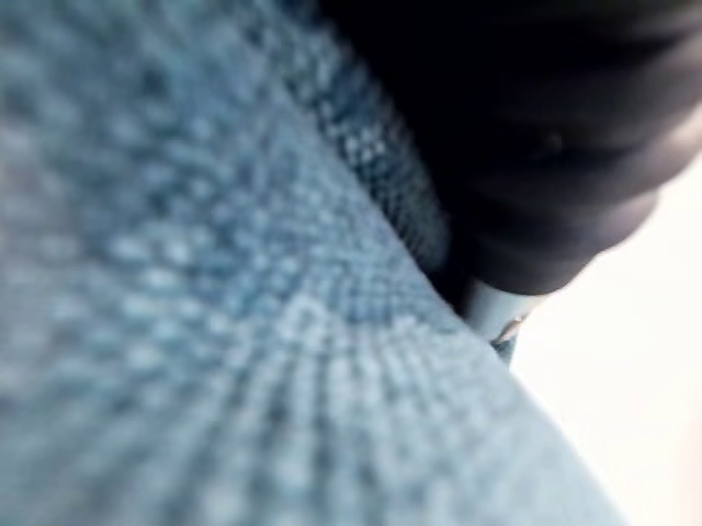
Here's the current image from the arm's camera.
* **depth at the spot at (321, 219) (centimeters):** 9
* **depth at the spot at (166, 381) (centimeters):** 6
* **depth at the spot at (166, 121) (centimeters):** 7
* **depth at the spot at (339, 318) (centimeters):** 8
